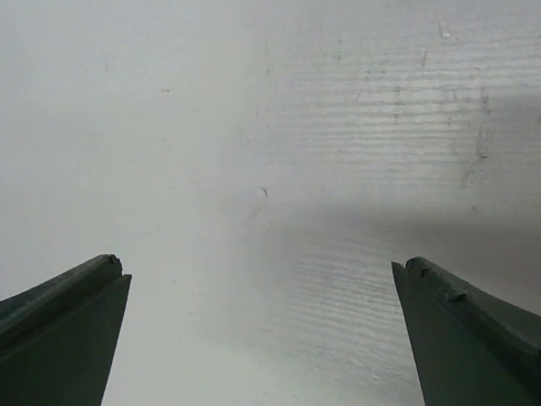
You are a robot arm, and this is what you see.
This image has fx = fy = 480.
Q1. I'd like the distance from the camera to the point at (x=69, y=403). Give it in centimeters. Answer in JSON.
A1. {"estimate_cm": 11.0}

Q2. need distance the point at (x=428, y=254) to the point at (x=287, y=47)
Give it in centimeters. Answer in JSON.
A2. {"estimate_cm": 10.8}

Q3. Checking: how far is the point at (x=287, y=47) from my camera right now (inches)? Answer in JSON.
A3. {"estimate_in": 8.3}

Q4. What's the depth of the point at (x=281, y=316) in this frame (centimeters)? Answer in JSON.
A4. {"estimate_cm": 23.0}

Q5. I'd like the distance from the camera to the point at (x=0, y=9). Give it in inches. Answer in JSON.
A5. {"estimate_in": 11.1}

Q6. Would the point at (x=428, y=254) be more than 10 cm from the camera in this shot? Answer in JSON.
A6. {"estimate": true}

